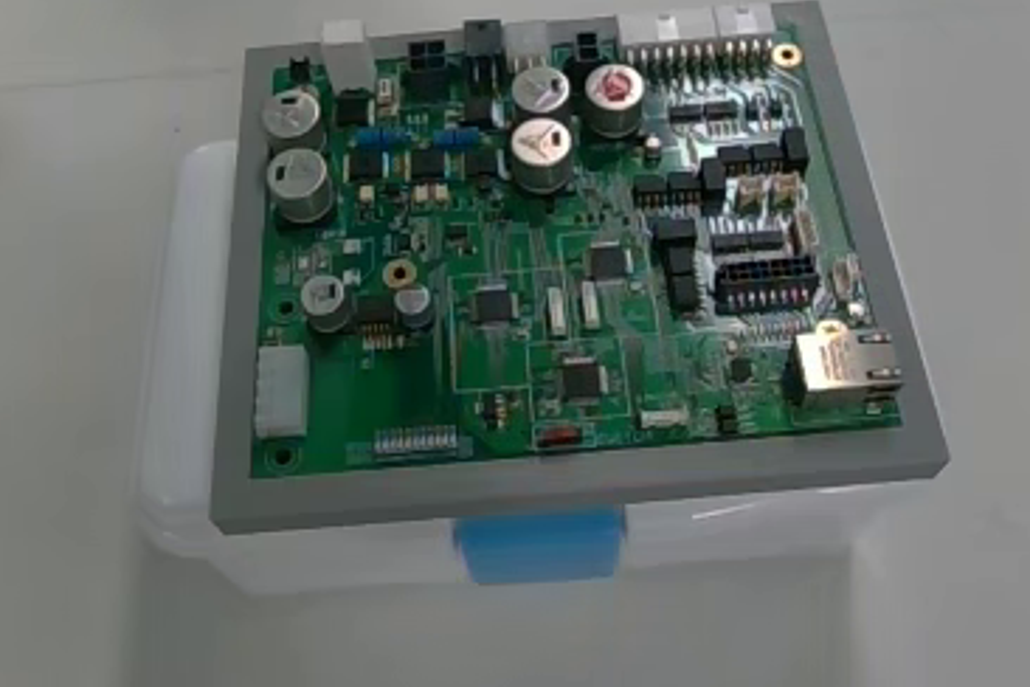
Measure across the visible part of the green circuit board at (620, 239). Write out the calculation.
Actual size ~ 16.8 cm
Opposite edges: (264, 268), (844, 222)
Size in pixels = sqrt((844 - 264)**2 + (268 - 222)**2) = 582 px
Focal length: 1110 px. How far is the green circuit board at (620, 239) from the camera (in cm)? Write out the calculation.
Distance from the camera = focal length * actual size / size in pixels = 1110 * 16.8 / 582 = 32.0 cm
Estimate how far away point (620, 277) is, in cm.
31.4
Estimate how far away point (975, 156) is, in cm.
51.0
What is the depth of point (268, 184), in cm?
32.1
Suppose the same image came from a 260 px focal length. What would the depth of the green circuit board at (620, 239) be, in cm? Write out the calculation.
Distance from the camera = focal length * actual size / size in pixels = 260 * 16.8 / 582 = 7.5 cm
